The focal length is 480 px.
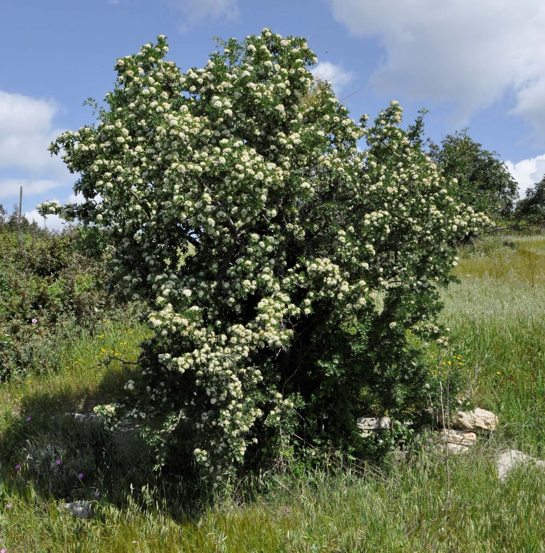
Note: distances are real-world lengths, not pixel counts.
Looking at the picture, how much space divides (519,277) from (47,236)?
12.2 metres

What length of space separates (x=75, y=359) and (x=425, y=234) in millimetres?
6161

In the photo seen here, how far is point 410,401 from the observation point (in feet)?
16.7

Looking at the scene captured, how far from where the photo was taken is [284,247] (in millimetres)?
4812

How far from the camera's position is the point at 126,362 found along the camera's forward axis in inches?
178

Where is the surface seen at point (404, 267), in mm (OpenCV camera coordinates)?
(1345, -92, 4871)

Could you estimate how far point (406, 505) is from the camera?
3943mm

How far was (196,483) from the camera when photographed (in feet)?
16.2

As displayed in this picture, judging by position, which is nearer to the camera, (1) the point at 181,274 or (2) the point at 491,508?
(2) the point at 491,508

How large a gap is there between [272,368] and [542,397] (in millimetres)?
3555

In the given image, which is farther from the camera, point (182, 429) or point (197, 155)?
point (182, 429)

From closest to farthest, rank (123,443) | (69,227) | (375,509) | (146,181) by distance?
1. (375,509)
2. (146,181)
3. (123,443)
4. (69,227)

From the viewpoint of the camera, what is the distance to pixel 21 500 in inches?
191

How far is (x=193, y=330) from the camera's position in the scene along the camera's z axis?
401 centimetres

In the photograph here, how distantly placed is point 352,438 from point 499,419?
198 cm

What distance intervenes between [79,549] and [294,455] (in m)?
2.16

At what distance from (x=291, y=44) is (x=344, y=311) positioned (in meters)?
2.76

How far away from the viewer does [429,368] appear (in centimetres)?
594

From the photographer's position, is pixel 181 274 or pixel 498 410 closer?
pixel 181 274

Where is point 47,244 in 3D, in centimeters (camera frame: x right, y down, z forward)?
(-469, -67, 994)

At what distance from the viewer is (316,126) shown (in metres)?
4.77

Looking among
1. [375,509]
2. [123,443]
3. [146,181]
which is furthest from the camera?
[123,443]

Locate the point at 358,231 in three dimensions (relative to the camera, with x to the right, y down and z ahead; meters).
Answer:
(0.87, -0.46, 4.80)
